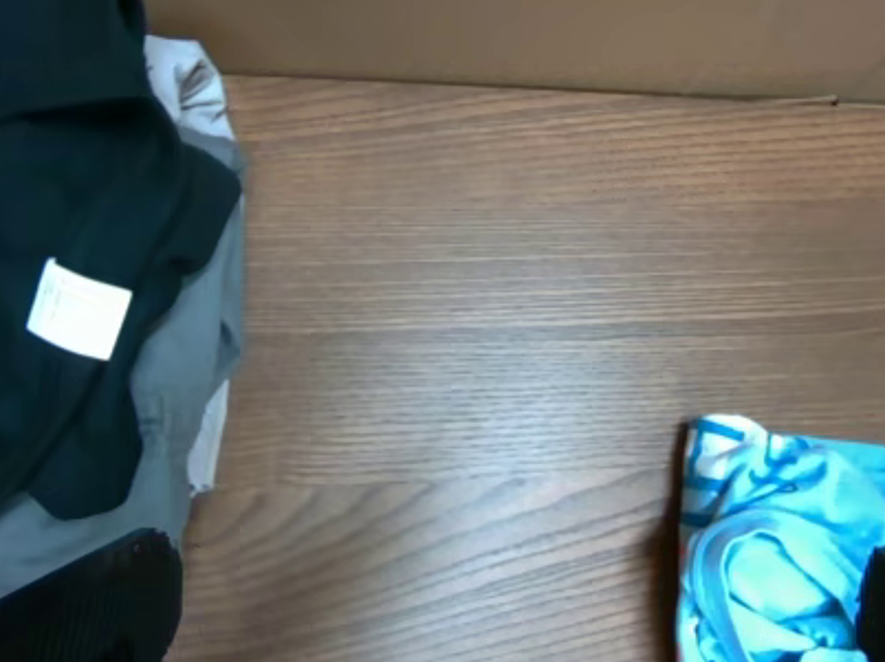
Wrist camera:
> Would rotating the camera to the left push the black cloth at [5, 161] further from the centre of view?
no
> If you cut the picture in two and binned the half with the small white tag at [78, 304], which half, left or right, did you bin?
left
